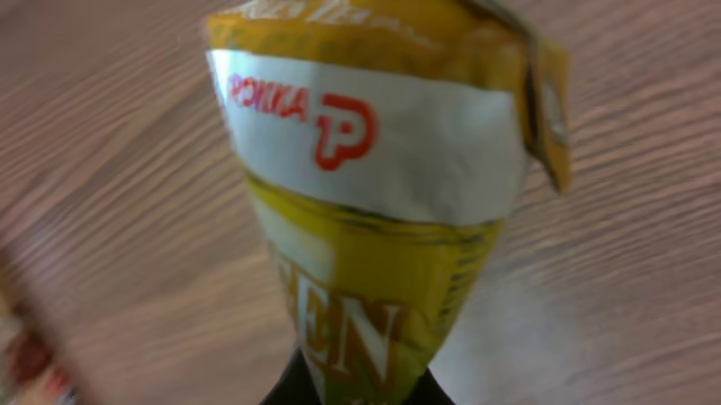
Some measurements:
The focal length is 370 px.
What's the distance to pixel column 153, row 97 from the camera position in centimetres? Along the camera's viewing axis, pixel column 153, row 97 is 23.9 centimetres out.
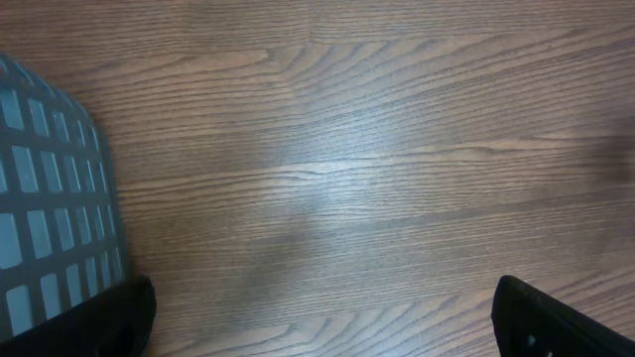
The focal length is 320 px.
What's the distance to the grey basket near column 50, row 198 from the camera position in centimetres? Along the camera's viewing axis, the grey basket near column 50, row 198 is 19.3 centimetres out.
